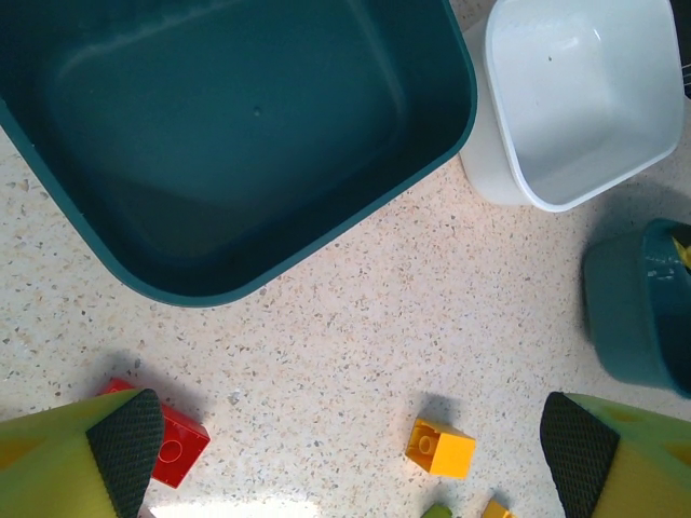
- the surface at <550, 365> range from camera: 41.6 centimeters.
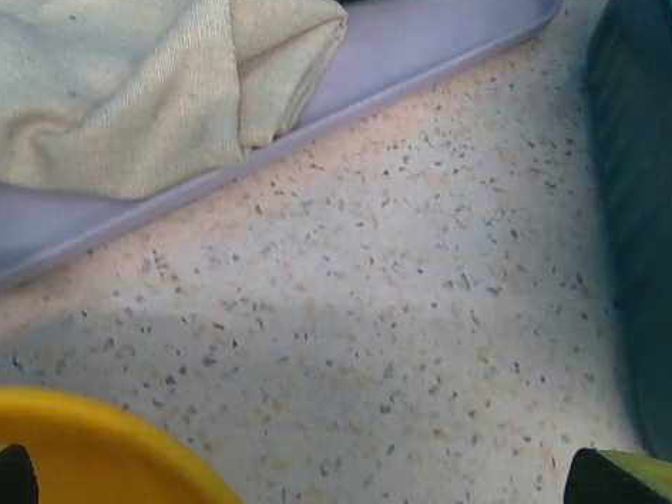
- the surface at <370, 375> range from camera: 16.5 centimeters.
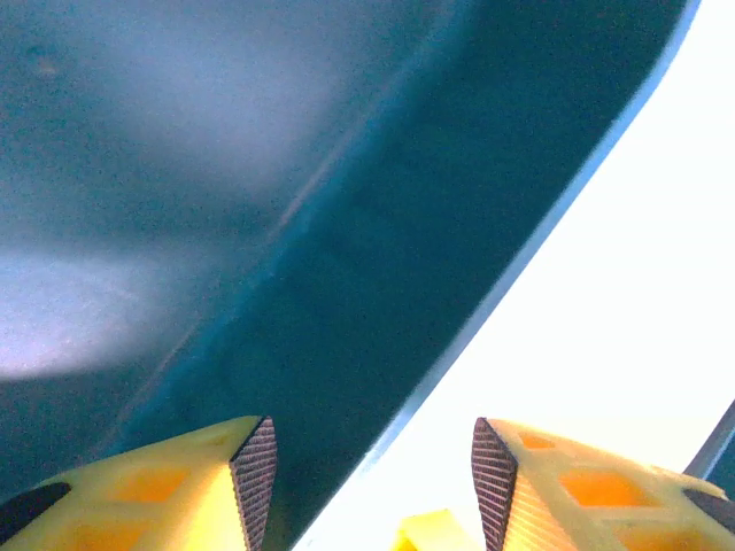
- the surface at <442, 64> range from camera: 11.6 centimeters.
